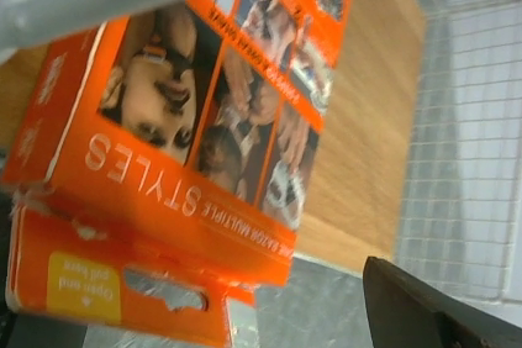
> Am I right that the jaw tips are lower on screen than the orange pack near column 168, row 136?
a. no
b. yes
b.
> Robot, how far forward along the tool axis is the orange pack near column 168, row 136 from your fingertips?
0.5 in
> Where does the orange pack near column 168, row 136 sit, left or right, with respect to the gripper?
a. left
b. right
a.
